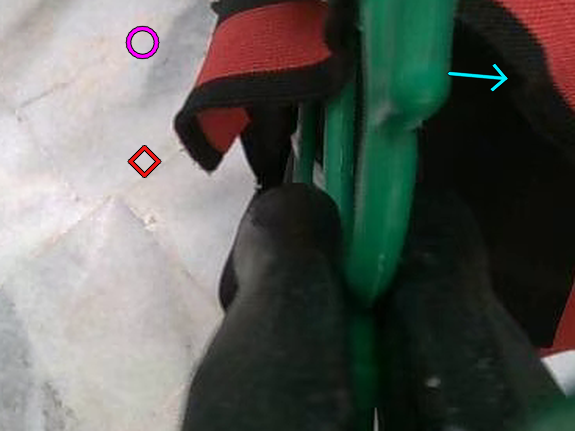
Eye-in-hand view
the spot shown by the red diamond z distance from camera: 85.3cm
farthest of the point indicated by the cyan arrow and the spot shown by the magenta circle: the spot shown by the magenta circle
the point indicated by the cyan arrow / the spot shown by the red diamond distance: 80.2cm
